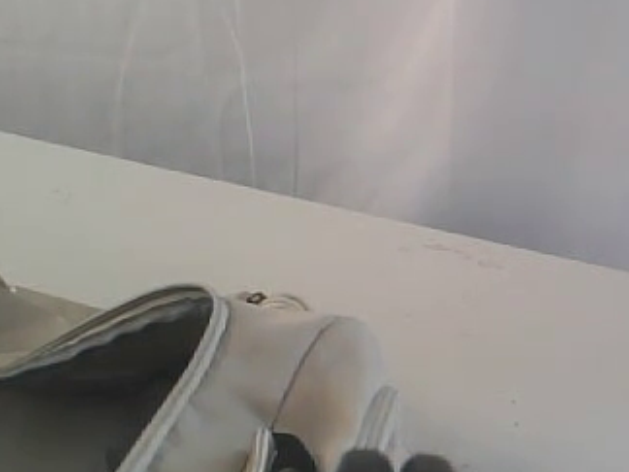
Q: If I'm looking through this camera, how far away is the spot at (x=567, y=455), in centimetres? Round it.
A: 61 centimetres.
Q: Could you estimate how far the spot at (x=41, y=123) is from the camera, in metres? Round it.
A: 1.10 metres.
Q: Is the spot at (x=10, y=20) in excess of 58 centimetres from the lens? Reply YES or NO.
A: YES.
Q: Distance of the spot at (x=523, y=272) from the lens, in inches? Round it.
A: 31 inches.
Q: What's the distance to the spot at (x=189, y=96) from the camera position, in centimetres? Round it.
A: 98 centimetres.
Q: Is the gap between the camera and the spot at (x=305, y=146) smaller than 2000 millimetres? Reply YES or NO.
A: YES.
